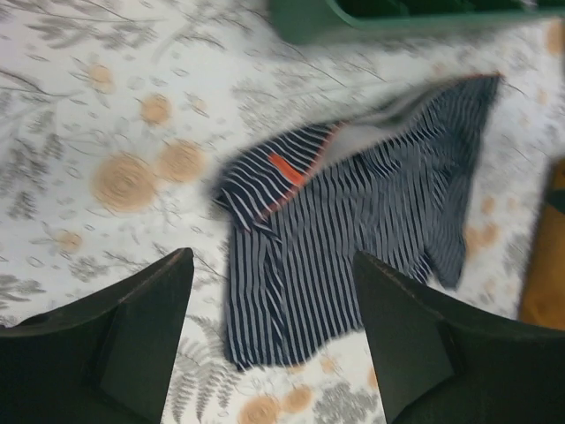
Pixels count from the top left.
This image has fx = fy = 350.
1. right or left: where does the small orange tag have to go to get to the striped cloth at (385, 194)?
right
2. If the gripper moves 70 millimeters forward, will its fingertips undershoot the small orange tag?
yes
